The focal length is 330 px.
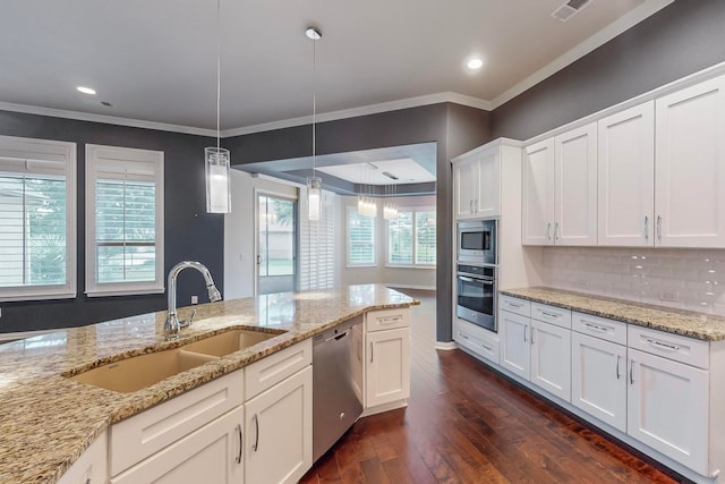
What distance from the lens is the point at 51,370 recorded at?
4.08 ft

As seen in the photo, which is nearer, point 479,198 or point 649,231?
point 649,231

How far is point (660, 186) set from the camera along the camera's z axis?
2.14 meters

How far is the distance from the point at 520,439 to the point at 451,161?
2.90 metres

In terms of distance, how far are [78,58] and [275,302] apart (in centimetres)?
312

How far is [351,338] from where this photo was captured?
2.21 meters

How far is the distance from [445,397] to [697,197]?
88.3 inches

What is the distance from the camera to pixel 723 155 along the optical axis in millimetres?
1855

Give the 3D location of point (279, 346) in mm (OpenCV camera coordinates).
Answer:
(-397, 497, 1553)

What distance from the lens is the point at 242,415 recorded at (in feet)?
4.56

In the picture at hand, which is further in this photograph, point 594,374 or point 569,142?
point 569,142

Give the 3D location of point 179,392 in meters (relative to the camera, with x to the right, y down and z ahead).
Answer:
(-0.63, 0.52, 1.12)

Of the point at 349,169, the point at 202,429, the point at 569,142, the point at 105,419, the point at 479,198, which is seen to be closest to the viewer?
the point at 105,419

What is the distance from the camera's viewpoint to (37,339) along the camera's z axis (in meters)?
1.64

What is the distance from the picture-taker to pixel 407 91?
3.85m

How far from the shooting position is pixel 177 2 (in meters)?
2.44

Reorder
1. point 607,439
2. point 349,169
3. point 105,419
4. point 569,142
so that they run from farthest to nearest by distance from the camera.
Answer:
1. point 349,169
2. point 569,142
3. point 607,439
4. point 105,419

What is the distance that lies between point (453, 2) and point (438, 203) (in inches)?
82.5

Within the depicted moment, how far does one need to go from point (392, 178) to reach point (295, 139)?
345 cm

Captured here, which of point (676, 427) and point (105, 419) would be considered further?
point (676, 427)

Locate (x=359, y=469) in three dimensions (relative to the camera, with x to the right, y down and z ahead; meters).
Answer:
(-0.02, 1.36, 1.94)

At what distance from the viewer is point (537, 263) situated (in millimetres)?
3426

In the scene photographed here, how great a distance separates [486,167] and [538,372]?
6.62 feet
